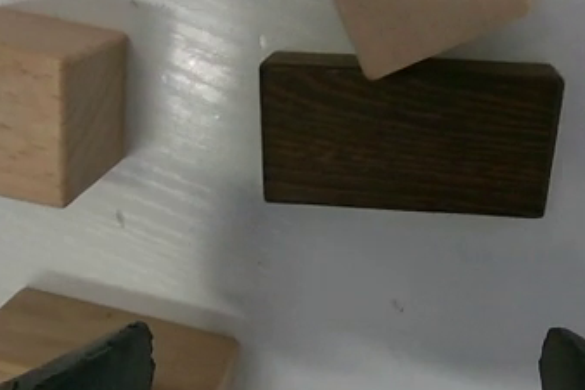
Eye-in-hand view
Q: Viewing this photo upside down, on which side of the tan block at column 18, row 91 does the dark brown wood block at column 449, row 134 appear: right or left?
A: left
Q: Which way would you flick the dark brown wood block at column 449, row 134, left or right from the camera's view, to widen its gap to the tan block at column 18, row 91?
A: right
